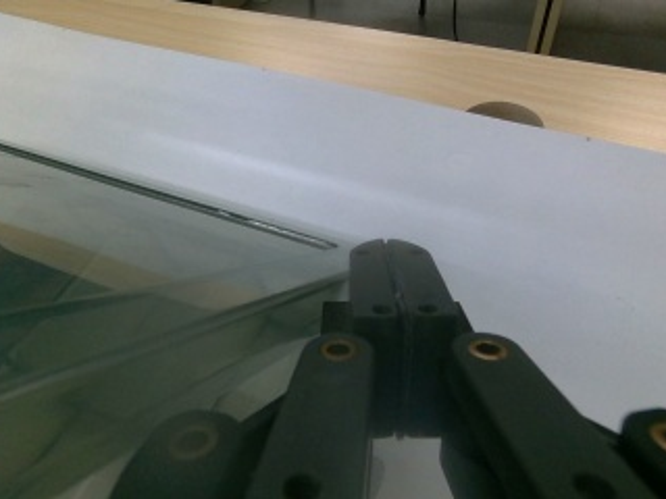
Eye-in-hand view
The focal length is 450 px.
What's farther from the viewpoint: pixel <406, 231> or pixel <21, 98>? Pixel <21, 98>.
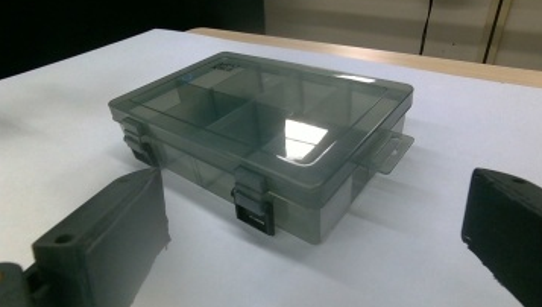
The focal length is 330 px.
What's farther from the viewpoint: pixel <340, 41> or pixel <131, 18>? Pixel <340, 41>.
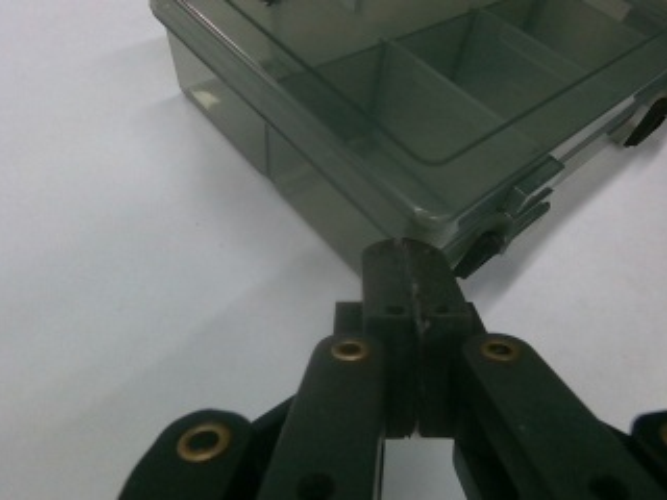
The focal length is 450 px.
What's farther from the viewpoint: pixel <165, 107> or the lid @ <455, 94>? Pixel <165, 107>.
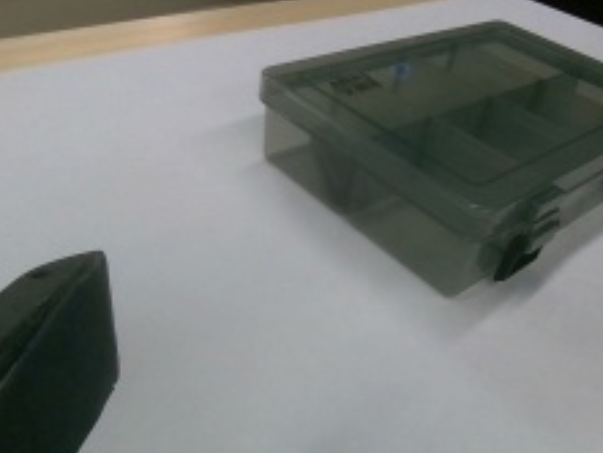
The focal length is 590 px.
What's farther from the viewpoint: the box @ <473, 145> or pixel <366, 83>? Pixel <366, 83>.
